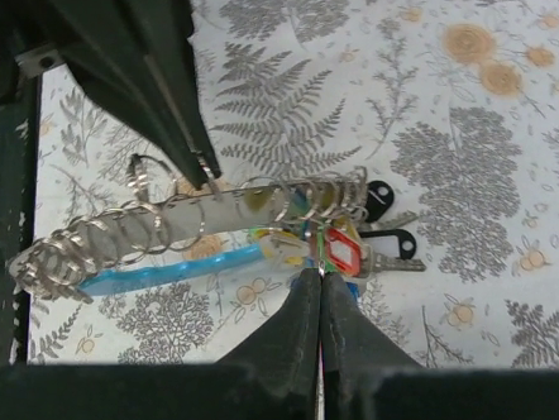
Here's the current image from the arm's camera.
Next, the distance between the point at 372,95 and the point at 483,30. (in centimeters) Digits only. 10.7
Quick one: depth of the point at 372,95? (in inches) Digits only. 14.3
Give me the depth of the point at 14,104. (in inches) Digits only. 15.8
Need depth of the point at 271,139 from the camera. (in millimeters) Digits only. 358
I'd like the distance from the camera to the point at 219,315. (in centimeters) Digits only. 30.9
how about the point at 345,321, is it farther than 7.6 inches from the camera No
